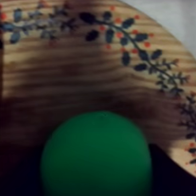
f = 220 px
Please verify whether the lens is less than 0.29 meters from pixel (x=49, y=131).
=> yep
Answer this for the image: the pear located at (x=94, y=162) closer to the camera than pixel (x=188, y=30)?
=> yep
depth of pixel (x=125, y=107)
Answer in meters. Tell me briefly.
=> Measured from the camera, pixel (x=125, y=107) is 0.137 meters away.
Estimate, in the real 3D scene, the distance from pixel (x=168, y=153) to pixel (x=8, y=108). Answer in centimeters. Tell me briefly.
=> In the real scene, pixel (x=168, y=153) and pixel (x=8, y=108) are separated by 11.4 centimeters, point to point.
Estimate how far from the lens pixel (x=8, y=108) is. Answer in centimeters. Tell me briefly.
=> In this image, the depth of pixel (x=8, y=108) is roughly 13.1 centimeters.
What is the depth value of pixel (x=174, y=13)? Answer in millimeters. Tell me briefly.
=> From where the picture was taken, pixel (x=174, y=13) is about 127 millimeters away.
